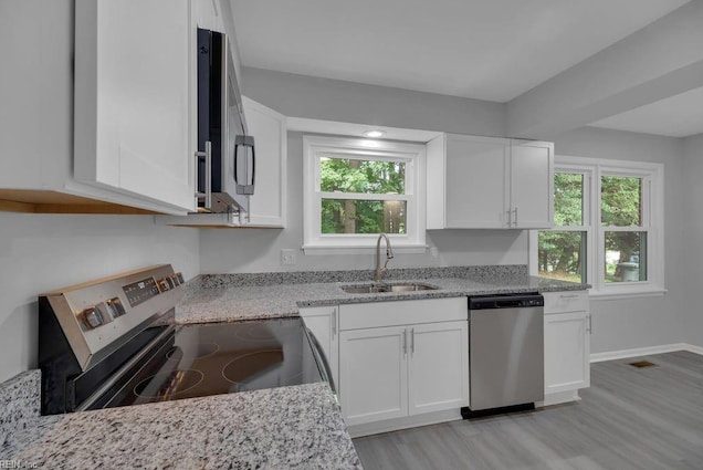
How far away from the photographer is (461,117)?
276 cm

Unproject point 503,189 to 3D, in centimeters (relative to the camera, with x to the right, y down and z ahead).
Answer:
(129, -38, 269)

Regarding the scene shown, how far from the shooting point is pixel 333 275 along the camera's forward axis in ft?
8.52

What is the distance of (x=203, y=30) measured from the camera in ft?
2.78

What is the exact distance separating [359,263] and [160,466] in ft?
7.25

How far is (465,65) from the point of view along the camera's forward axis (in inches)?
88.5

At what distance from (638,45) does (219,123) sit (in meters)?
2.38

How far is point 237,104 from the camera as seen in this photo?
1060 mm

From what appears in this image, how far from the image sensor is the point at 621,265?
3622 mm

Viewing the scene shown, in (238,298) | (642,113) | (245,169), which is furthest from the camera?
(642,113)

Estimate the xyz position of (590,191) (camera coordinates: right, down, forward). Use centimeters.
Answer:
(260, -47, 344)

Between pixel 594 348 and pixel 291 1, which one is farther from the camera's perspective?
pixel 594 348

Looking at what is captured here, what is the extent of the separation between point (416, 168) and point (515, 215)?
0.94 m

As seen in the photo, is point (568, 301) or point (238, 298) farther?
point (568, 301)

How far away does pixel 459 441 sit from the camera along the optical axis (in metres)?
2.00

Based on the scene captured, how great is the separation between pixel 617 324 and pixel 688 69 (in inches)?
111

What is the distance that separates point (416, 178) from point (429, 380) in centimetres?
169

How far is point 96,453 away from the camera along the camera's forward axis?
56 cm

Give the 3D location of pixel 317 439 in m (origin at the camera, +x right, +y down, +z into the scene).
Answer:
(-0.06, 0.38, 0.59)

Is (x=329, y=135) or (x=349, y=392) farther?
(x=329, y=135)

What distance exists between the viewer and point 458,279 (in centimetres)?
285

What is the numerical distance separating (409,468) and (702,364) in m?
3.62

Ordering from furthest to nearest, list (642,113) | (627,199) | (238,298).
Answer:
(627,199) > (642,113) > (238,298)
